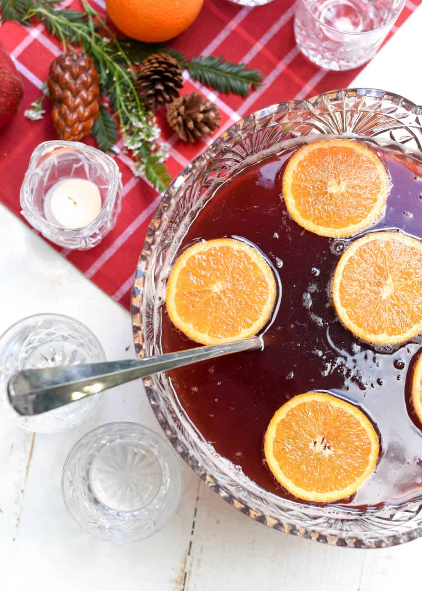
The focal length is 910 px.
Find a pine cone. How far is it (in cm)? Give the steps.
Position in the image: (73, 95)
Opposite edges: (73, 51), (74, 140)
Span in the image = √((74 - 73)² + (140 - 51)²) = 89 px
Actual span ≈ 6.1 cm
Distance = focal length × actual span / span in the image = 910 × 6.1 / 89 = 62.4 cm
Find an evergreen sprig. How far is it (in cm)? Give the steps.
Position in the image: (223, 74)
Opposite edges: (180, 63), (260, 84)
Span in the image = √((260 - 180)² + (84 - 63)²) = 83 px
Actual span ≈ 5.8 cm
Distance = focal length × actual span / span in the image = 910 × 5.8 / 83 = 63.6 cm
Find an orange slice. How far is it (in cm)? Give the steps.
Position in the image: (320, 447)
Opposite edges: (269, 425), (373, 470)
Span in the image = √((373 - 269)² + (470 - 425)²) = 113 px
Actual span ≈ 7.4 cm
Distance = focal length × actual span / span in the image = 910 × 7.4 / 113 = 59.6 cm
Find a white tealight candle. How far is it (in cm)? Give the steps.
Position in the image: (72, 203)
Opposite edges: (43, 211), (101, 195)
Span in the image = √((101 - 43)² + (211 - 195)²) = 60 px
Actual span ≈ 4.2 cm
Distance = focal length × actual span / span in the image = 910 × 4.2 / 60 = 63.7 cm
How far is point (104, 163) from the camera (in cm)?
63.3
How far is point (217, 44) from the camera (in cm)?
65.7
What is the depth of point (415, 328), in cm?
59.6
